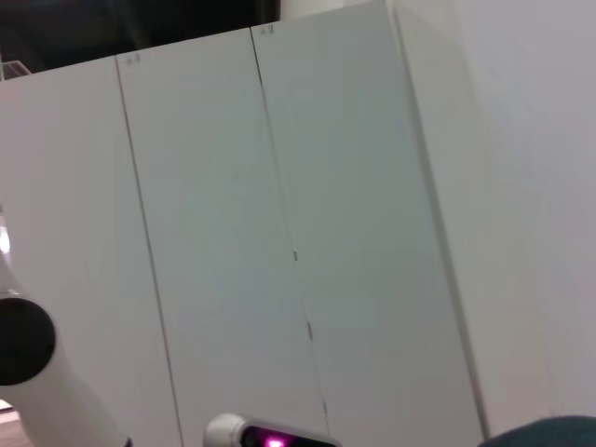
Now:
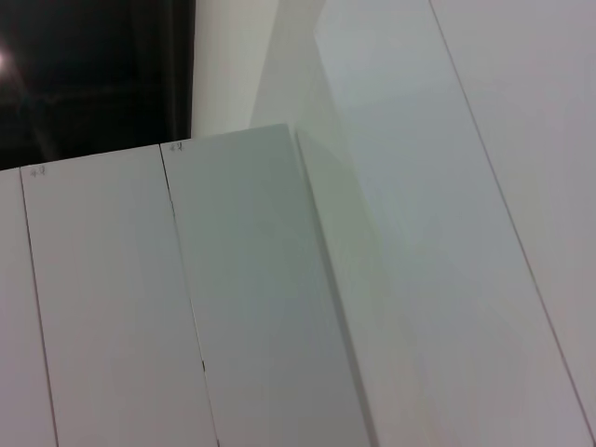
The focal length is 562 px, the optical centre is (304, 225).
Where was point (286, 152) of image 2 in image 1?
[383, 32]
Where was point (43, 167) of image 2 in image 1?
[137, 55]
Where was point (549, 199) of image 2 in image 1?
out of view
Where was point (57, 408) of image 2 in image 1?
[163, 288]
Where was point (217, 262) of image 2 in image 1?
[310, 153]
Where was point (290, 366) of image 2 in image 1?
[383, 258]
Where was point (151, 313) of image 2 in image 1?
[246, 203]
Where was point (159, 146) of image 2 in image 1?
[250, 30]
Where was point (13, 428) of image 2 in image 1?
[125, 305]
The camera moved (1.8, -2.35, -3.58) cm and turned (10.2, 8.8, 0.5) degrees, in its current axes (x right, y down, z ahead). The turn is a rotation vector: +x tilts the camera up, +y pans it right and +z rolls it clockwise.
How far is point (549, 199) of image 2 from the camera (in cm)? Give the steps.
In image 1: out of view, so can't triangulate
Depth ≈ 60.3 cm
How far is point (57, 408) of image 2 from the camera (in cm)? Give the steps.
In image 1: (163, 288)
Lens distortion: small
Corrected for the turn = (163, 288) rotated by (-10.2, -8.8, -0.5) degrees = (60, 401)
Shift in y = 401 - 408 = -7 px, too small to triangulate
Depth ≈ 128.8 cm
